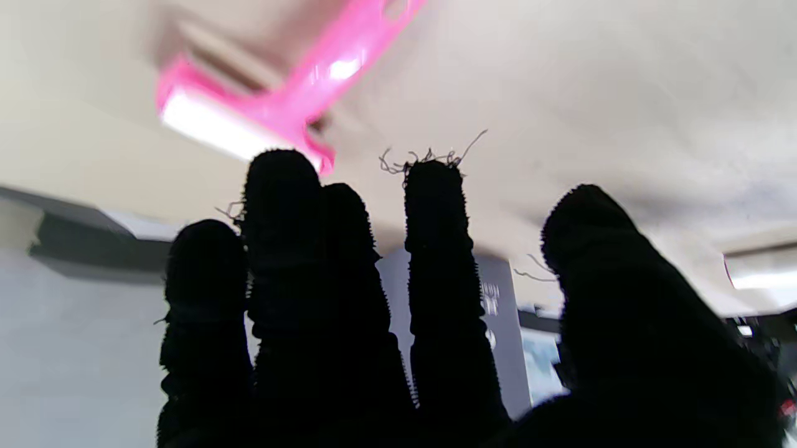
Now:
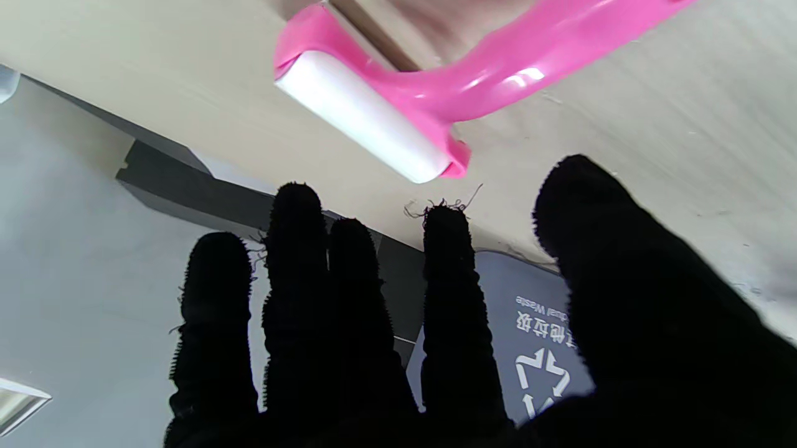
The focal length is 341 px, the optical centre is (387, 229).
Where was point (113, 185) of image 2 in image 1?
[26, 261]
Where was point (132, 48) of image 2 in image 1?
[27, 117]
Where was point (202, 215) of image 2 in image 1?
[129, 276]
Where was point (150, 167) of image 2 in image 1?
[65, 237]
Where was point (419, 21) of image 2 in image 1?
[259, 53]
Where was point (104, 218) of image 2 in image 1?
[20, 296]
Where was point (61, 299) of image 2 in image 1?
out of view
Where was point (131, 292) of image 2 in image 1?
[61, 366]
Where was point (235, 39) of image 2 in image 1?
[119, 91]
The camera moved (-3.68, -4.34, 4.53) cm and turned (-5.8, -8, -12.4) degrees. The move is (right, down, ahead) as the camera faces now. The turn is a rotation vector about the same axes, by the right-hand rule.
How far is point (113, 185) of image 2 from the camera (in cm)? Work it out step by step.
Same point in image 1: (26, 261)
Lens distortion: too large to triangulate
Depth by eye ≈ 47.4 cm
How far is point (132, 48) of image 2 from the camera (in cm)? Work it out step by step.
Same point in image 1: (27, 117)
Lens distortion: too large to triangulate
Depth by eye ≈ 25.0 cm
